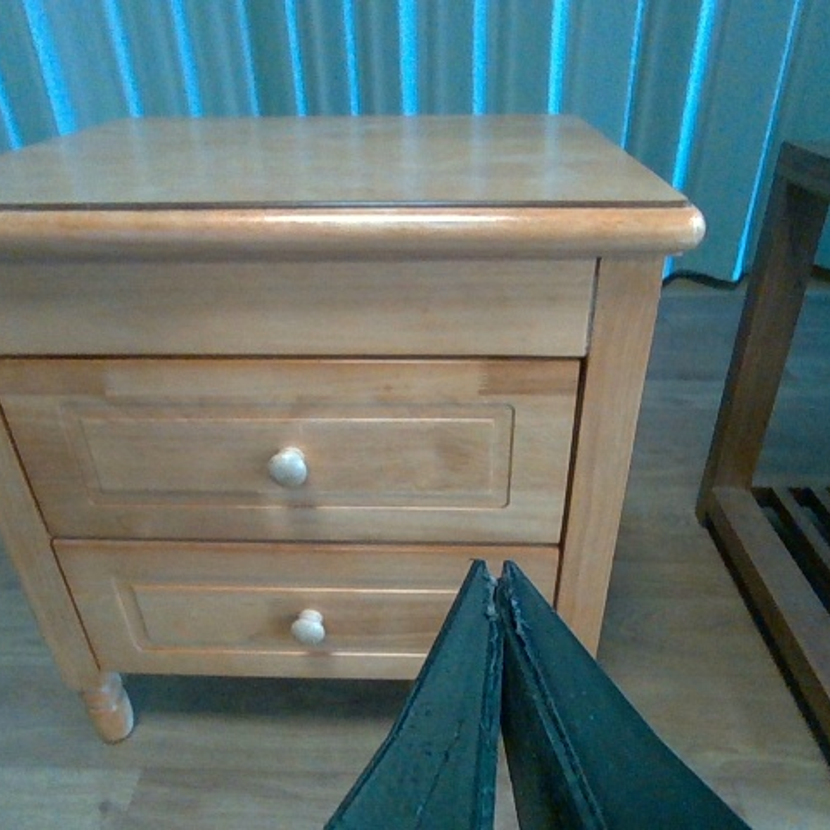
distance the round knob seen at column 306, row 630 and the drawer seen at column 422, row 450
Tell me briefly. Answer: They're about 7.2 inches apart.
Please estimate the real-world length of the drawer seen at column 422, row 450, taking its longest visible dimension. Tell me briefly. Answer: Around 14.6 inches, longest side.
